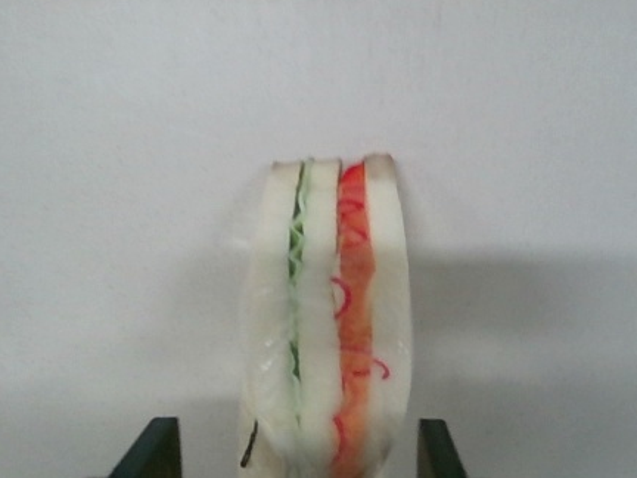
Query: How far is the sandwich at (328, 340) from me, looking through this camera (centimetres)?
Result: roughly 16.5 cm
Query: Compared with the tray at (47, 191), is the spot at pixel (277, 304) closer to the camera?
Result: yep
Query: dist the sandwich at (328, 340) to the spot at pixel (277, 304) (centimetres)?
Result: roughly 1.9 cm
